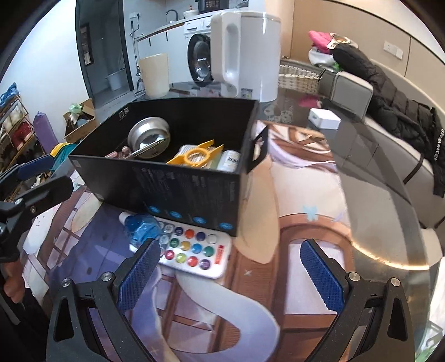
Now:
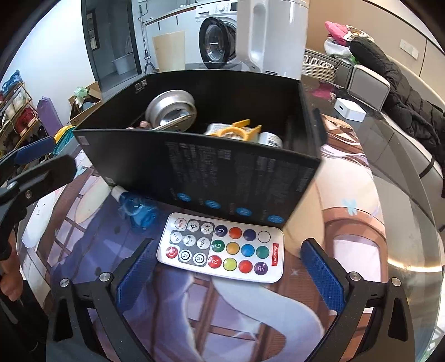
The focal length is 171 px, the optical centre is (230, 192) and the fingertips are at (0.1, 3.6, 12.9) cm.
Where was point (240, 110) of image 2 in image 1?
[206, 132]
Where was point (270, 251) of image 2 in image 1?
[215, 251]
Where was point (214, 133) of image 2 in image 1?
[182, 154]
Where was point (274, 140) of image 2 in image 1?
[234, 157]
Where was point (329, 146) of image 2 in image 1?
[293, 157]
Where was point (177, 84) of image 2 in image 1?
[153, 111]
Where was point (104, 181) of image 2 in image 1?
[95, 197]
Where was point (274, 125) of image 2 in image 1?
[236, 143]
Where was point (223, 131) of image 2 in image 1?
[189, 152]
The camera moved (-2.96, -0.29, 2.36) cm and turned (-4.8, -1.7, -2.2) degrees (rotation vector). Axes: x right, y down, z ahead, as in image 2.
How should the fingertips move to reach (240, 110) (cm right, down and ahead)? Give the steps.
In image 1: (206, 132)
Lens distortion: small
With the camera's turn undone = (206, 132) rotated by (4.8, 1.7, 2.2) degrees = (213, 115)
Disparity in x = 213 - 240 = -27 px
Pixels from centre = 213 - 230 = -17 px
Depth = (focal length · move right - pixels from centre · move ahead) / disparity = (171 · (-2.96) - (-17) · 2.36) / (-27) = (-506.16 - (-40.12)) / (-27) = -466.04 / (-27) = 17.3 cm
Right of the camera ≈ 1.0 cm
Down from the camera ≈ -9.1 cm
Offset = (right, down, depth) - fingertips = (1.0, -9.1, 17.3) - (0.1, 3.6, 12.9) = (0.9, -12.7, 4.4) cm
If I closed now, would that point be between the fingertips? no
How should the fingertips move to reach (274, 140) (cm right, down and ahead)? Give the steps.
In image 1: (234, 157)
Lens distortion: too large to triangulate
Estimated depth ≈ 14.7 cm
Right of the camera ≈ 4.0 cm
Down from the camera ≈ -4.8 cm
Offset = (right, down, depth) - fingertips = (4.0, -4.8, 14.7) - (0.1, 3.6, 12.9) = (3.9, -8.4, 1.8) cm
If I closed now, would that point be between the fingertips? no
